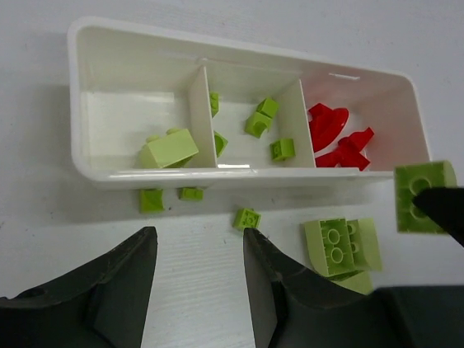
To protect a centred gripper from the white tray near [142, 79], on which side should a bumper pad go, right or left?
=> left
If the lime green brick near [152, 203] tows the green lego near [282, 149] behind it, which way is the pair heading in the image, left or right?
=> left
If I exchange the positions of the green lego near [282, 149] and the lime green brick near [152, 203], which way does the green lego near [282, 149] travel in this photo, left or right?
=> left
